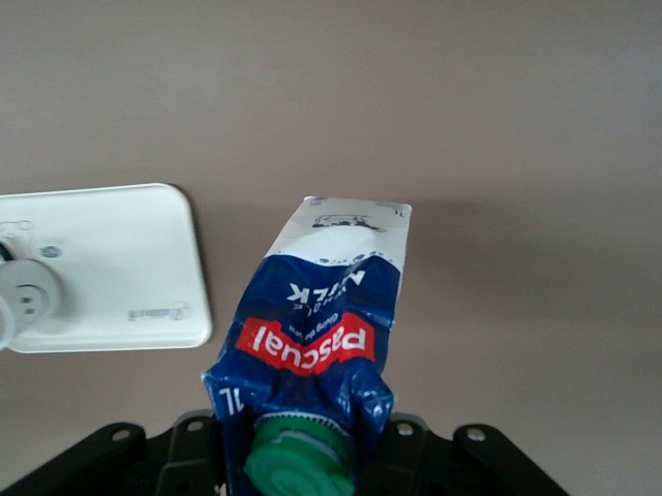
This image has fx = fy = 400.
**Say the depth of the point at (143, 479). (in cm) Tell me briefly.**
10.3 cm or so.

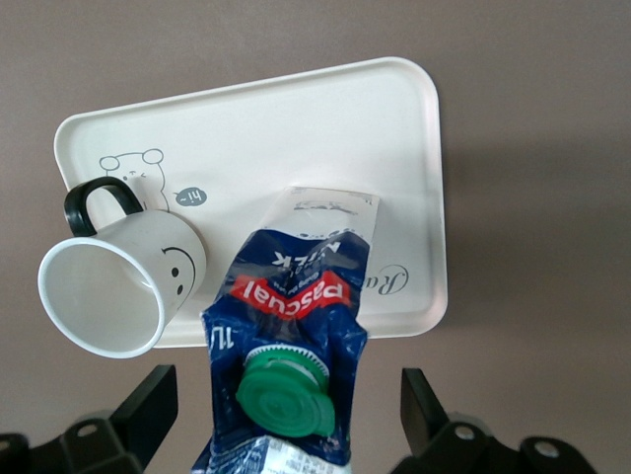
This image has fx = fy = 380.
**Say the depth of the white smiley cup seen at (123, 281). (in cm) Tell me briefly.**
33.6 cm or so.

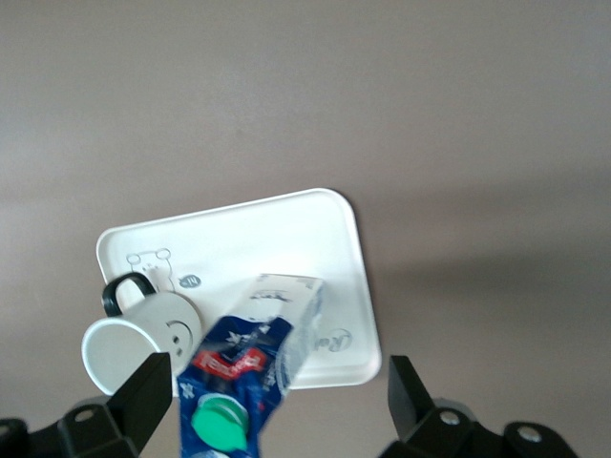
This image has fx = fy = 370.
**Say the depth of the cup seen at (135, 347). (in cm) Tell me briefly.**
43.1 cm or so.

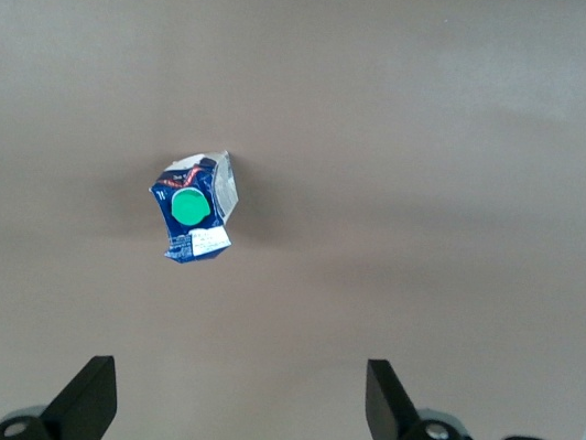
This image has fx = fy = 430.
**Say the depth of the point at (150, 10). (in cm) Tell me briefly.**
50.4 cm or so.

